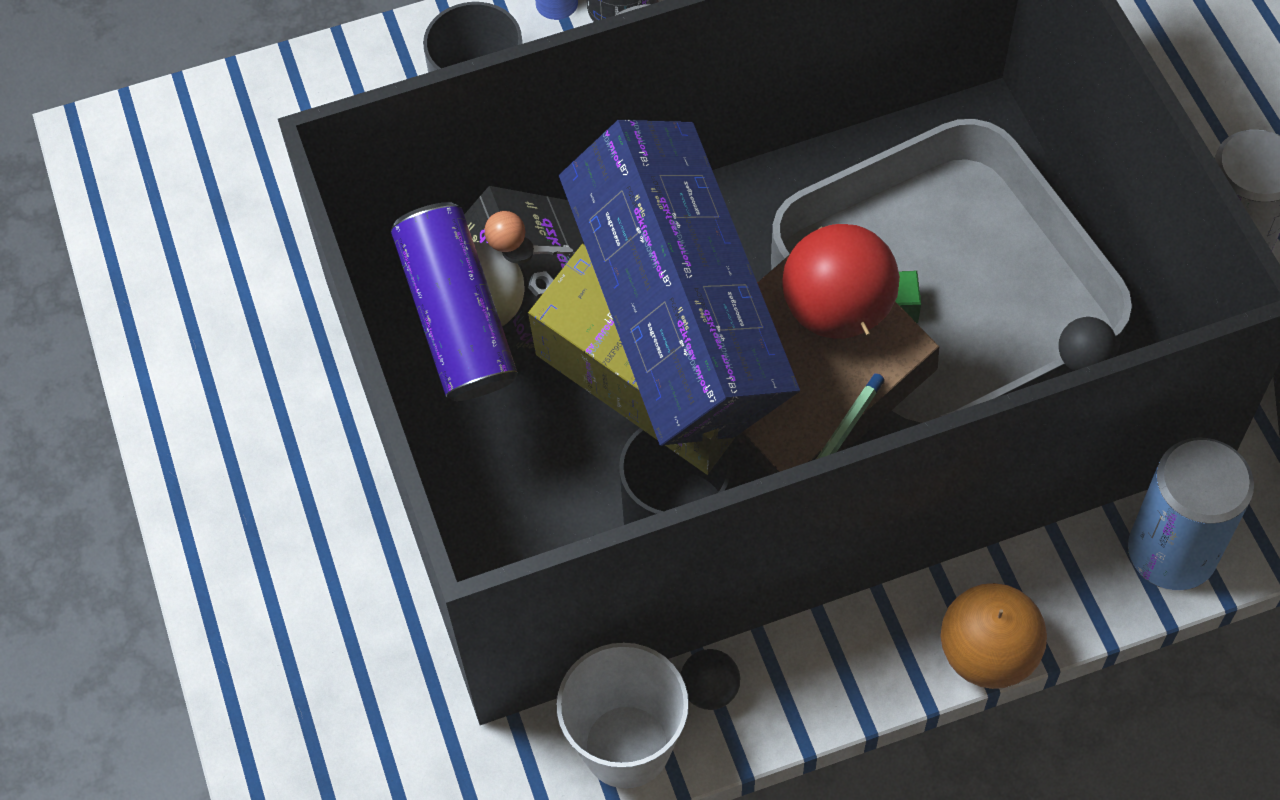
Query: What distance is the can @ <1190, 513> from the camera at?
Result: Approx. 5 feet
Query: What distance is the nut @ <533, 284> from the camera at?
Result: Approx. 5 feet
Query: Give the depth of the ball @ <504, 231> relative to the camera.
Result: Approx. 5 feet
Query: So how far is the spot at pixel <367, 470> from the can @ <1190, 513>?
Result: Approx. 2 feet
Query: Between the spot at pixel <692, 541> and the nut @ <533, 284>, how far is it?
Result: Approx. 1 foot
